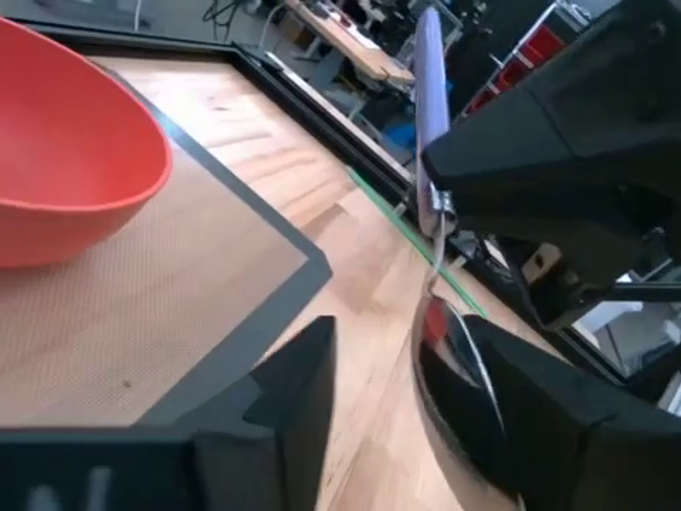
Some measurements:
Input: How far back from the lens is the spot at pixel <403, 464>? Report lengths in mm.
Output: Roughly 302 millimeters.
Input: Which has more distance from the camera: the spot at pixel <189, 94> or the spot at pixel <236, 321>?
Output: The spot at pixel <189, 94>.
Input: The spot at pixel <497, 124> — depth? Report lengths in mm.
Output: Estimated at 118 millimeters.
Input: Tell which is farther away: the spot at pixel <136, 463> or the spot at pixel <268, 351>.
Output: I think the spot at pixel <268, 351>.
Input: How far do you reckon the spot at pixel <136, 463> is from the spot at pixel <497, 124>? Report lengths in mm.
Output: Roughly 112 millimeters in a straight line.
